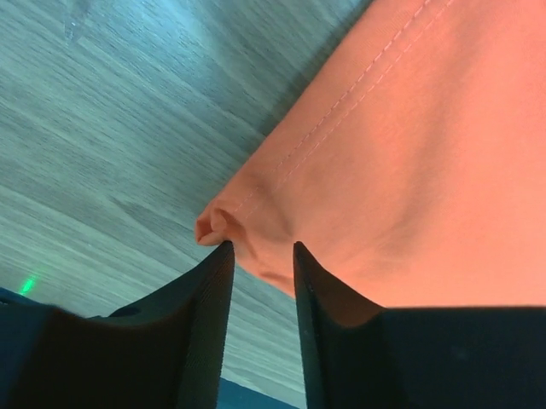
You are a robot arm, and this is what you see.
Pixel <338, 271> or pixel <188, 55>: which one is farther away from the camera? pixel <338, 271>
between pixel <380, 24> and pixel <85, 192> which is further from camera pixel <85, 192>
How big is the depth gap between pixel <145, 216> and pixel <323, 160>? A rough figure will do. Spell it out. two centimetres
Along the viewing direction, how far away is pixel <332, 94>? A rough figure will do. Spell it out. twelve centimetres
